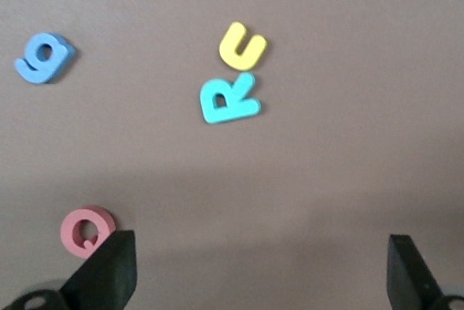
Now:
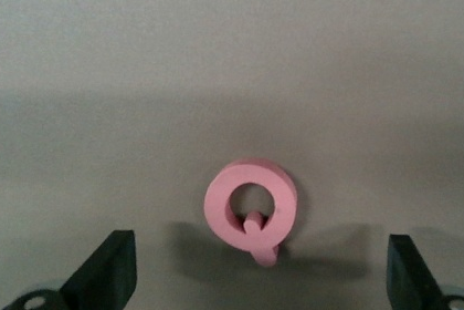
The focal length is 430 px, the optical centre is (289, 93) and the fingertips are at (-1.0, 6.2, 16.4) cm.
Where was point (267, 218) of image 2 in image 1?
[101, 238]
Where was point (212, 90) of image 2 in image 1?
[55, 170]
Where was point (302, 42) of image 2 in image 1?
[97, 137]
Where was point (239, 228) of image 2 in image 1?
[81, 246]
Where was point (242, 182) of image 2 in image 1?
[78, 219]
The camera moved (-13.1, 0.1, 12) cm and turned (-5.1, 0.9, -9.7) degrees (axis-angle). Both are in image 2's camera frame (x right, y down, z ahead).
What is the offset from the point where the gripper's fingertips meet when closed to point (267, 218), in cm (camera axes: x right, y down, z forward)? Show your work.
Same point in image 1: (101, 238)
Lens distortion: small
Corrected for the turn = (101, 238) rotated by (5.1, -0.9, 9.7) degrees = (79, 164)
Shift in x = 79 - 267 = -188 px
Pixels from centre = 79 - 289 = -210 px
Depth = (focal length * move right - pixels from centre * move ahead) / shift = (430 * (-13.1) - (-210) * 12) / (-188) = (-5633 - (-2520)) / (-188) = -3113 / (-188) = 16.6 cm
Right of the camera = (x - centre x) * depth / focal length = (267 - 289) * 16.6 / 430 = -0.8 cm
Down from the camera = (y - centre y) * depth / focal length = (218 - 93) * 16.6 / 430 = 4.8 cm
From the fingertips = (right, down, depth) - fingertips = (-0.8, 4.8, 16.6) - (-1.0, 6.2, 16.4) = (0.2, -1.4, 0.2) cm
Between the fingers? maybe
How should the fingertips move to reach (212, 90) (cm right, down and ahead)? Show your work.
Same point in image 1: (55, 170)
Lens distortion: small
Corrected for the turn = (55, 170) rotated by (5.1, -0.9, 9.7) degrees = (42, 91)
Shift in x = 42 - 212 = -170 px
Pixels from centre = 42 - 289 = -247 px
Depth = (focal length * move right - pixels from centre * move ahead) / shift = (430 * (-13.1) - (-247) * 12) / (-170) = (-5633 - (-2964)) / (-170) = -2669 / (-170) = 15.7 cm
Right of the camera = (x - centre x) * depth / focal length = (212 - 289) * 15.7 / 430 = -2.8 cm
Down from the camera = (y - centre y) * depth / focal length = (90 - 93) * 15.7 / 430 = -0.1 cm
From the fingertips = (right, down, depth) - fingertips = (-2.8, -0.1, 15.7) - (-1.0, 6.2, 16.4) = (-1.8, -6.3, -0.7) cm
Between the fingers? no
